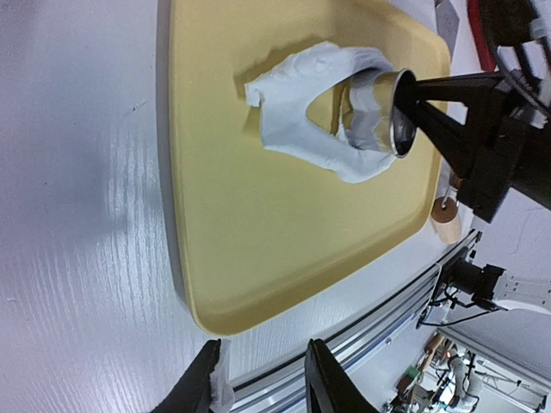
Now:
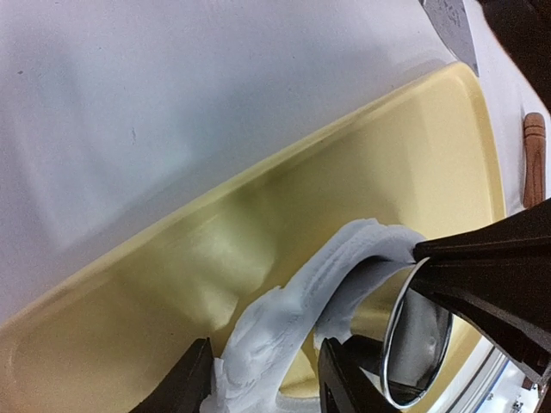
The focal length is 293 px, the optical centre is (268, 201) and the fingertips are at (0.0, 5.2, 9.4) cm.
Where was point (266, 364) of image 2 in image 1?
[317, 74]
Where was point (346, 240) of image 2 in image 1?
[371, 52]
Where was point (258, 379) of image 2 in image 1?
[308, 78]
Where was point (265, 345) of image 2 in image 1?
[326, 62]
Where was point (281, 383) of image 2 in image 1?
[315, 101]
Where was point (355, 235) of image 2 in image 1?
[375, 53]
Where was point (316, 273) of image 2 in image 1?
[359, 53]
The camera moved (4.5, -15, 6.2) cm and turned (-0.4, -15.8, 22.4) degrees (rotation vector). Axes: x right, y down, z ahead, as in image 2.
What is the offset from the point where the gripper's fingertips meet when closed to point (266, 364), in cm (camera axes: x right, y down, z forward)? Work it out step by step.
In image 1: (317, 74)
Lens distortion: too large to triangulate
Depth ≈ 9.7 cm
Right of the camera ≈ -0.1 cm
Down from the camera ≈ 6.0 cm
Offset = (right, down, depth) − fingertips = (-0.1, 6.0, 9.7) − (0.0, 5.2, 9.4) = (-0.1, 0.8, 0.3) cm
Would closing now pinch that exact spot? yes
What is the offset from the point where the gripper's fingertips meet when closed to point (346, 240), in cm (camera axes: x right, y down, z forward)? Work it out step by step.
In image 1: (371, 52)
Lens distortion: too large to triangulate
Depth ≈ 11.0 cm
Right of the camera = (x − centre x) × depth ÷ focal length = (346 − 268) × 11.0 ÷ 293 = 2.9 cm
Down from the camera = (y − centre y) × depth ÷ focal length = (240 − 201) × 11.0 ÷ 293 = 1.5 cm
Offset = (right, down, depth) − fingertips = (2.9, 1.5, 11.0) − (0.0, 5.2, 9.4) = (2.9, -3.7, 1.6) cm
Would closing now pinch that exact spot? no
